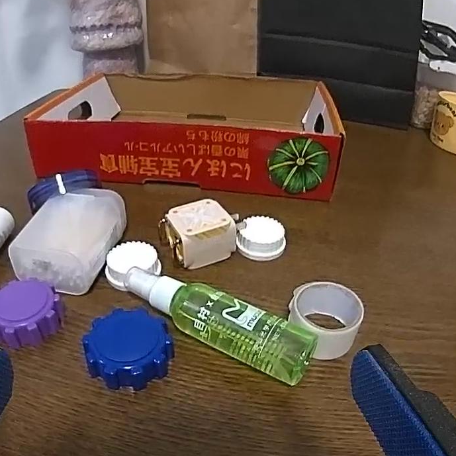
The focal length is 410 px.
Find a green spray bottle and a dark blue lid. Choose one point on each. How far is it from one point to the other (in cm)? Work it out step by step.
Green spray bottle: at (260, 339), depth ~ 21.1 cm
Dark blue lid: at (128, 347), depth ~ 22.1 cm
Gap across the image ~ 7.3 cm
Depth gap = 22.1 - 21.1 = 1.0 cm
Straight-line distance = sqrt(gap across the image**2 + depth gap**2) = sqrt(7.3**2 + 1.0**2) = 7.4 cm
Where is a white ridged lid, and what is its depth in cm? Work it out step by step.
Location: (260, 234)
Edge pixels: (236, 238), (285, 238)
Size in the image = 285 - 236 = 49 px
Real size ~ 3.8 cm
Depth = focal length * real size / size in the image = 410 * 3.8 / 49 = 31.8 cm
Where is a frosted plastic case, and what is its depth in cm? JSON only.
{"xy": [61, 249], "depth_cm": 26.8}
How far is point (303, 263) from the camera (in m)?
0.308
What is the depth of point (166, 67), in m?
0.694
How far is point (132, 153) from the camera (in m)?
0.398
